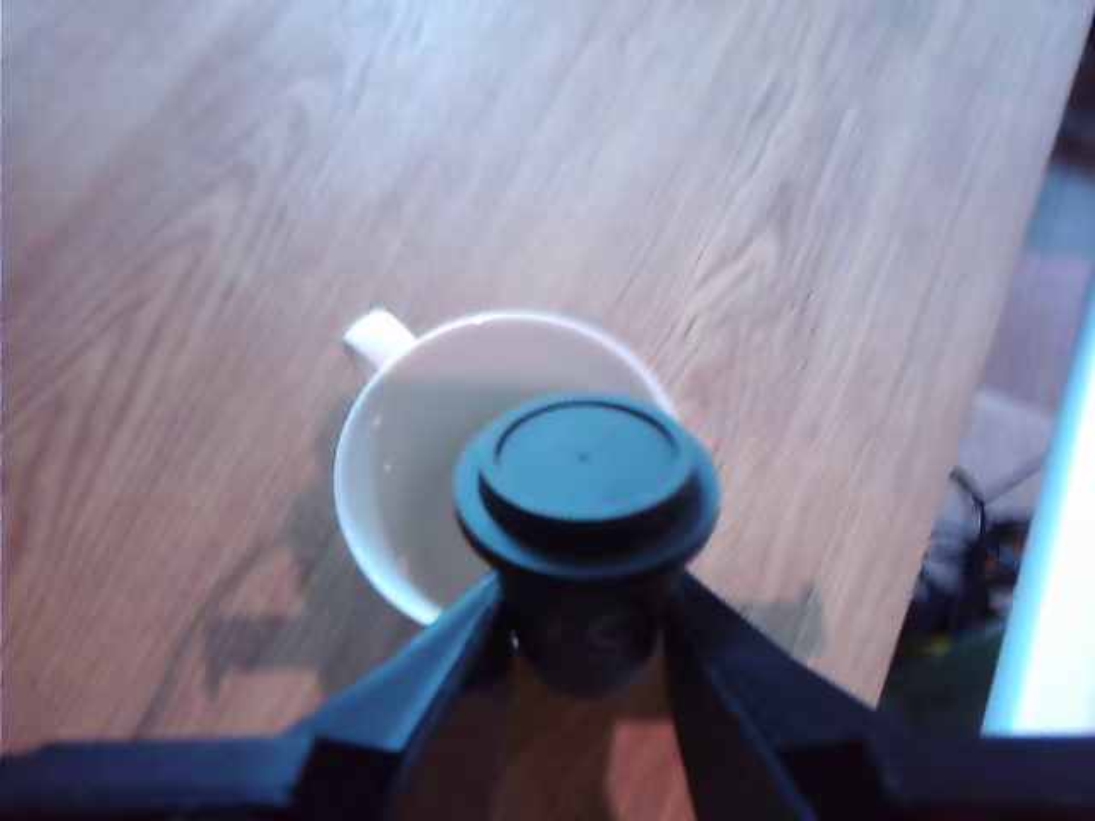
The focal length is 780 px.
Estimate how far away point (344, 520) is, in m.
0.174
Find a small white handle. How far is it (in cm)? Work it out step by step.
Location: (373, 334)
Opposite edges: (360, 356), (398, 318)
Apparent span = sqrt((398 - 360)**2 + (356 - 318)**2) = 54 px
True span ~ 1.4 cm
Distance = focal length * true span / apparent span = 780 * 1.4 / 54 = 20.2 cm
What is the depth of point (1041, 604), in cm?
24.8
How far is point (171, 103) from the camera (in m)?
0.323
